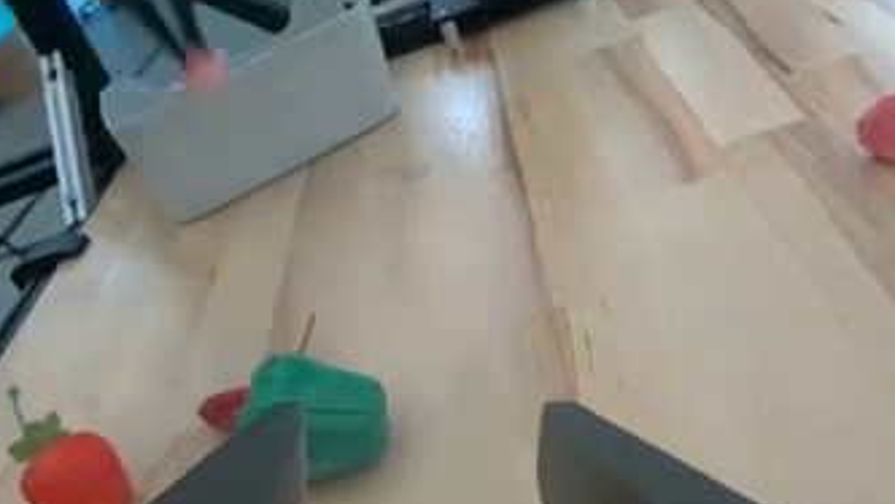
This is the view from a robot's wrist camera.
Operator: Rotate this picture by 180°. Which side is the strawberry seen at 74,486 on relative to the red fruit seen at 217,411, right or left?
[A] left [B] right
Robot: [B] right
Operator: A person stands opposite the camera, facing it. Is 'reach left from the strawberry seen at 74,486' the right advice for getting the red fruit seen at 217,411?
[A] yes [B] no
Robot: [A] yes
